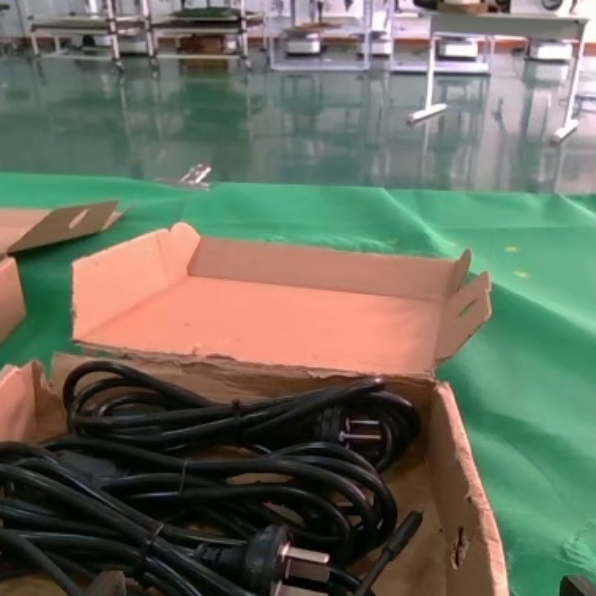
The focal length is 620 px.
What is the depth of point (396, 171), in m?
2.897
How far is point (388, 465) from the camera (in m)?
0.328
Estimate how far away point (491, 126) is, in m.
3.438
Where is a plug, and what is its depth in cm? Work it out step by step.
Location: (262, 563)
Opposite edges: (254, 590), (287, 529)
Span in the image = sqrt((287 - 254)^2 + (590 - 529)^2) = 69 px
True span: about 2.7 cm
Distance from the camera = focal length * true span / span in the image = 620 * 2.7 / 69 = 24.3 cm
